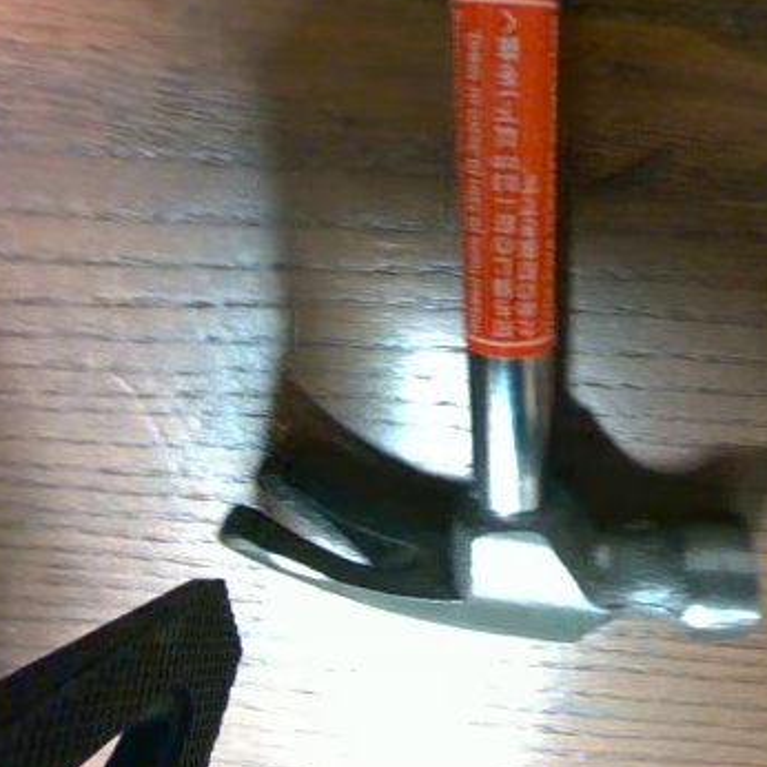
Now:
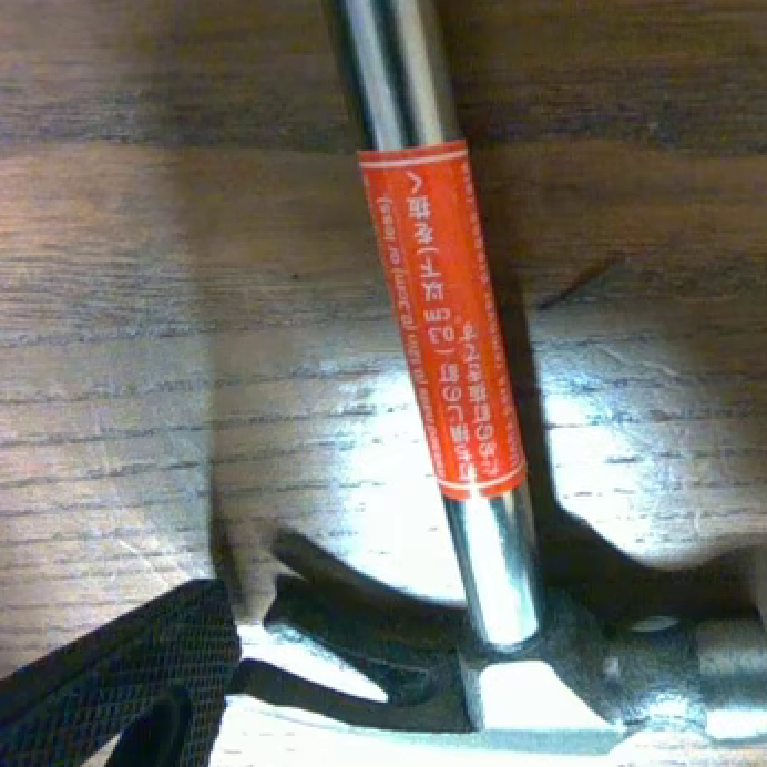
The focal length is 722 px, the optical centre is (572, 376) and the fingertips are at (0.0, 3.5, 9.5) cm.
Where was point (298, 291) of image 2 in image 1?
[350, 137]
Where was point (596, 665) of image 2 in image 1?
[587, 548]
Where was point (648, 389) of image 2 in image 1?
[675, 286]
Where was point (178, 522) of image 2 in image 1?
[181, 364]
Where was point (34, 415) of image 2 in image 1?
[48, 229]
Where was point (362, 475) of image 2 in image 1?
[378, 338]
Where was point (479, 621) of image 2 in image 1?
[485, 485]
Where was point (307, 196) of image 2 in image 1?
[377, 37]
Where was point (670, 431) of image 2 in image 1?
[688, 332]
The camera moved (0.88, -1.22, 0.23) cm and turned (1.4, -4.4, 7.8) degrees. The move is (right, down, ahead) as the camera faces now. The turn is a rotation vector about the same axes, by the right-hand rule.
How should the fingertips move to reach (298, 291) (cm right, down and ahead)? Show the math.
Match in image 1: (350, 137)
Lens distortion: small
With the camera's turn undone = (350, 137) rotated by (-1.4, 4.4, -7.8) degrees = (383, 189)
Shift in y = 189 - 291 = -102 px
Pixels from centre = 189 - 376 = -187 px
Depth = (focal length · move down - pixels from centre · move ahead) / shift = (722 · (-1.22) - (-187) · 0.23) / (-102) = (-880.84 - (-43.01)) / (-102) = -837.83 / (-102) = 8.2 cm
Right of the camera = (x - centre x) · depth / focal length = (298 - 572) · 8.2 / 722 = -3.1 cm
Down from the camera = (y - centre y) · depth / focal length = (291 - 376) · 8.2 / 722 = -1.0 cm
From the fingertips = (right, down, depth) - fingertips = (-3.1, -1.0, 8.2) - (0.0, 3.5, 9.5) = (-3.1, -4.5, -1.3) cm
If I closed now, would that point be between the fingertips? no
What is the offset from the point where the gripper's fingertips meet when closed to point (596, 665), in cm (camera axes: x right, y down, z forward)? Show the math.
Match in image 1: (587, 548)
Lens distortion: small
With the camera's turn undone = (587, 548) rotated by (-1.4, 4.4, -7.8) degrees = (668, 560)
Shift in y = 560 - 665 = -105 px
Pixels from centre = 560 - 376 = 184 px
Depth = (focal length · move down - pixels from centre · move ahead) / shift = (722 · (-1.22) - 184 · 0.23) / (-105) = (-880.84 - 42.32) / (-105) = -923.16 / (-105) = 8.8 cm
Right of the camera = (x - centre x) · depth / focal length = (596 - 572) · 8.8 / 722 = 0.3 cm
Down from the camera = (y - centre y) · depth / focal length = (665 - 376) · 8.8 / 722 = 3.5 cm
From the fingertips = (right, down, depth) - fingertips = (0.3, 3.5, 8.8) - (0.0, 3.5, 9.5) = (0.3, 0.0, -0.7) cm
If I closed now, would that point be between the fingertips? yes
